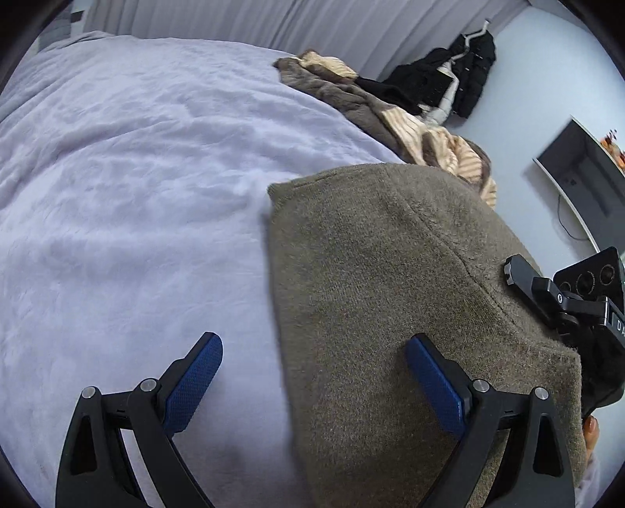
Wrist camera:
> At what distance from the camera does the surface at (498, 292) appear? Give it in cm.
11.1
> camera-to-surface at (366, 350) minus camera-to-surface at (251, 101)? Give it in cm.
-22.6
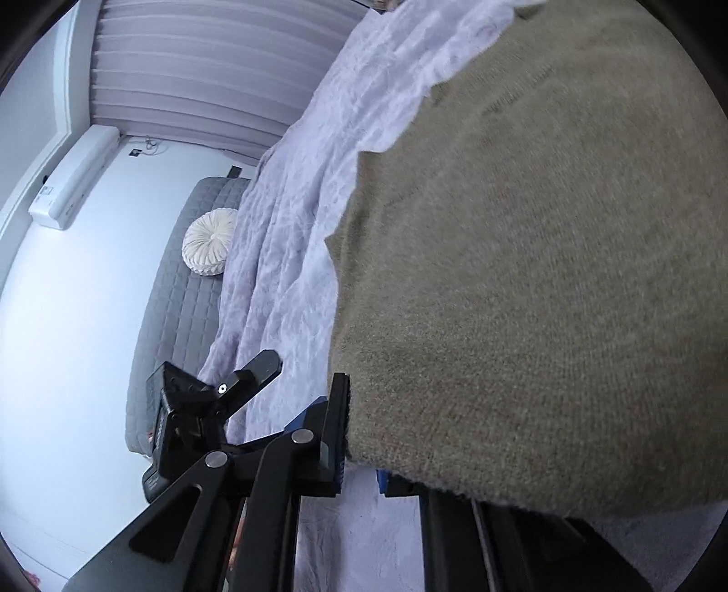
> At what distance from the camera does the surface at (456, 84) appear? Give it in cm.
16.5
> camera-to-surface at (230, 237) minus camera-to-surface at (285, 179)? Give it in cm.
18.5
